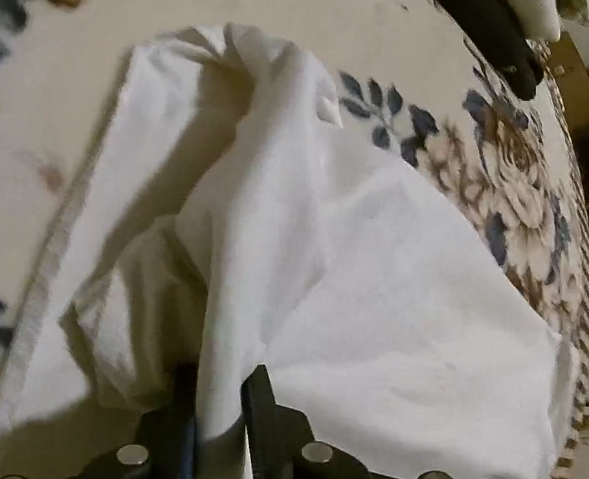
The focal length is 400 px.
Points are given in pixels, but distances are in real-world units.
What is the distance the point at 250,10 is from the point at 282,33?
0.02m

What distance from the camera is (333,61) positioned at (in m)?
0.21

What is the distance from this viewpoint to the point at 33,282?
3.94 inches

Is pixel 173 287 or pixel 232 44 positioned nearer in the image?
pixel 173 287

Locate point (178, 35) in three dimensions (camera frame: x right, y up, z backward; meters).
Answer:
(-0.045, 0.087, -0.147)

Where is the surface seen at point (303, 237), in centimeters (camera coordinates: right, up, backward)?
(0.3, 0.1, -13.7)

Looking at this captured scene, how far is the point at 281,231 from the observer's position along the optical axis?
5.07 inches

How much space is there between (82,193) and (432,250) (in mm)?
185

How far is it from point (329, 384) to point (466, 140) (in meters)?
0.23

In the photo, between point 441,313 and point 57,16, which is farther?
point 441,313

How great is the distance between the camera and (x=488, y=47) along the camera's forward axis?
38.5 cm

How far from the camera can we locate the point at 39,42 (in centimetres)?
10.9

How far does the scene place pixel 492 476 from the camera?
23.1 centimetres

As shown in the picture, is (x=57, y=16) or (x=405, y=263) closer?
(x=57, y=16)

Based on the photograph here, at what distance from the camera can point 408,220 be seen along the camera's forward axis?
0.692ft

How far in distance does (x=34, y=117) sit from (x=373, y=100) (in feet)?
0.59

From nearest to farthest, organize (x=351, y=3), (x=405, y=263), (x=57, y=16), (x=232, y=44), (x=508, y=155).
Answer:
(x=57, y=16)
(x=232, y=44)
(x=405, y=263)
(x=351, y=3)
(x=508, y=155)

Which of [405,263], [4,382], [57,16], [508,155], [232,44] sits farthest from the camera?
[508,155]

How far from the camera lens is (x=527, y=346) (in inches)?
11.87

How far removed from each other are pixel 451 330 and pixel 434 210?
73 millimetres

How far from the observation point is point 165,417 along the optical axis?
0.09m

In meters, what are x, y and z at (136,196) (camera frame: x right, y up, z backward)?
(-0.052, 0.015, -0.125)

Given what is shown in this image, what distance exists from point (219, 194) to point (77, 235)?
1.86 inches
